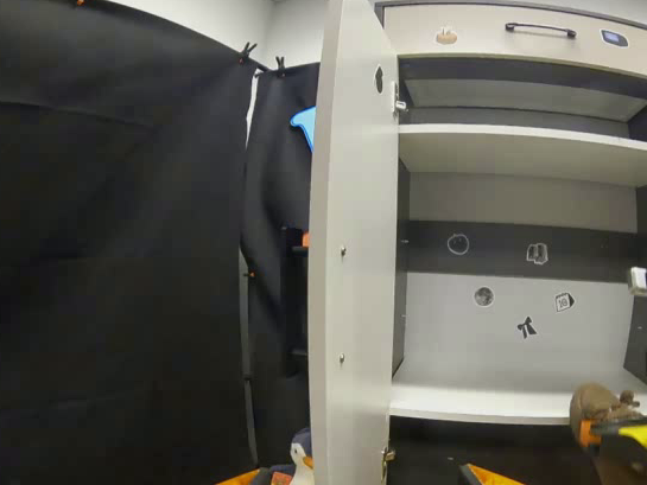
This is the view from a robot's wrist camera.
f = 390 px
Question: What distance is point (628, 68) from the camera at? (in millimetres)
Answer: 397 mm.

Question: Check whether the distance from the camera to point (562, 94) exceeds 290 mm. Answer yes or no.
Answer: Yes.

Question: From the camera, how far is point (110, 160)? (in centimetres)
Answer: 81 cm.

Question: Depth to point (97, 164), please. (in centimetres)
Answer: 78 cm.

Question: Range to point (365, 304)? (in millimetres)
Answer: 377 mm.

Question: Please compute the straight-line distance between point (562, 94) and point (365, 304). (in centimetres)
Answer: 61 cm.

